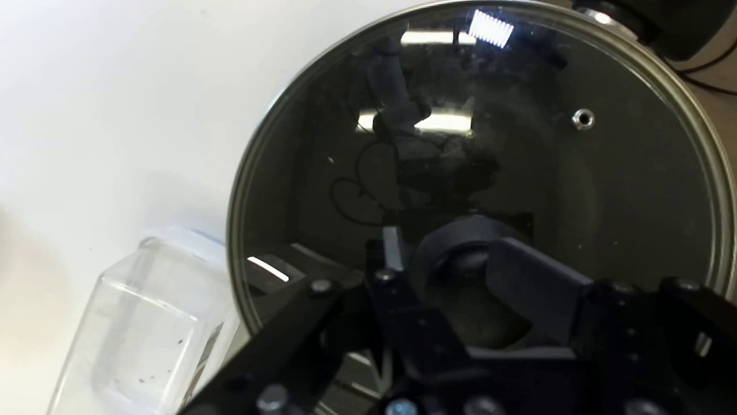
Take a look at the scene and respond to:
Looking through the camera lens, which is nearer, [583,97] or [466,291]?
[466,291]

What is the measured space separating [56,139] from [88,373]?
7.58 inches

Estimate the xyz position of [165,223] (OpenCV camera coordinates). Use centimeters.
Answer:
(-16.9, 1.3, 35.1)

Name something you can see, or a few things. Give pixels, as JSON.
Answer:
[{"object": "dark knob", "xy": [461, 230]}, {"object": "lid", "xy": [519, 166]}]

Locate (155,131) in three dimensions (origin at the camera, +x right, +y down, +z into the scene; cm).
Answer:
(-17.1, -6.1, 33.8)

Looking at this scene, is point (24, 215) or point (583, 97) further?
point (24, 215)

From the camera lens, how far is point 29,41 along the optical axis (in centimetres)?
33.3

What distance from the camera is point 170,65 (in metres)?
0.327

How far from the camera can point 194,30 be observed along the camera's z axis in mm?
321

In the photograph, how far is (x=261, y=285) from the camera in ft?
0.788

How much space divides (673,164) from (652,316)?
0.125 m

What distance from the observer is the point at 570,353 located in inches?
3.76

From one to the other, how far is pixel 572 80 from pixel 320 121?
131mm

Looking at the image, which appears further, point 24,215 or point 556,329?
point 24,215

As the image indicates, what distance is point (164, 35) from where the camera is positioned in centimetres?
32.4

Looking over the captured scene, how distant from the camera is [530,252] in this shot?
14.5 centimetres

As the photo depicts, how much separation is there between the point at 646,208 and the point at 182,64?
0.325m

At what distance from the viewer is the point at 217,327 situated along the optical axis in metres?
0.305
